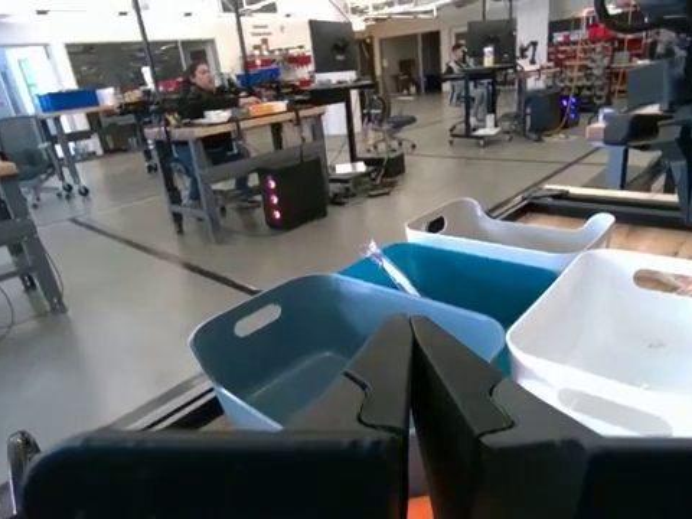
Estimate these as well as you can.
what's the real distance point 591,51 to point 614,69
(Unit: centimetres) 31.5 centimetres
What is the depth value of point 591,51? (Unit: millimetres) 4834 millimetres
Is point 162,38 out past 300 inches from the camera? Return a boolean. False
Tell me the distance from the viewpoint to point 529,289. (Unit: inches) 16.9 inches
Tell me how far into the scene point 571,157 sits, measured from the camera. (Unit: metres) 4.435 metres
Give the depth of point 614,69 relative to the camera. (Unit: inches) 187.5 inches
